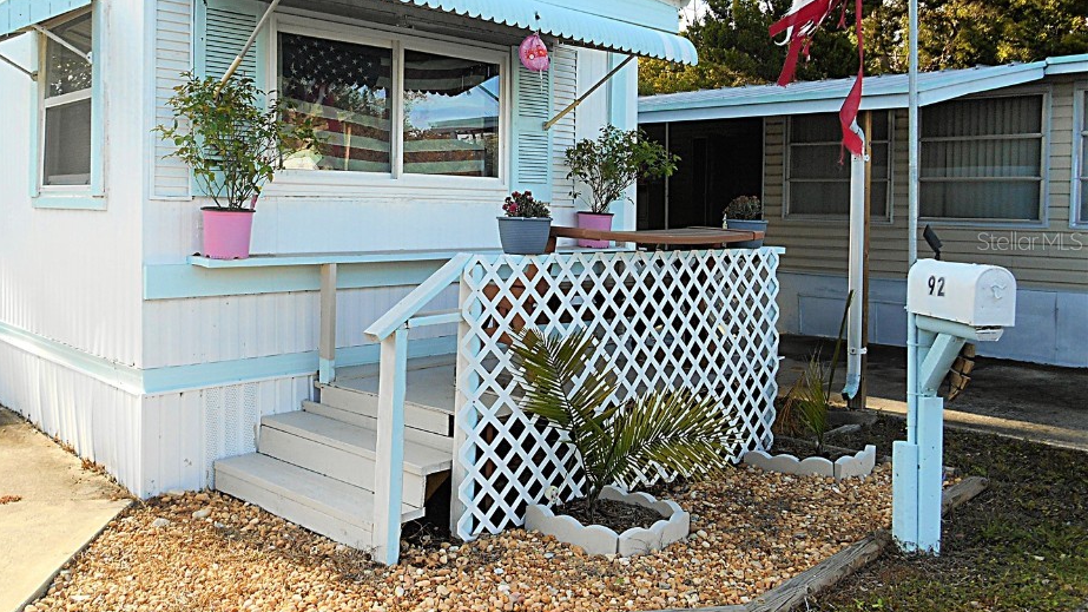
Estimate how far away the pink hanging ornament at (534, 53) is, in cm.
429.4
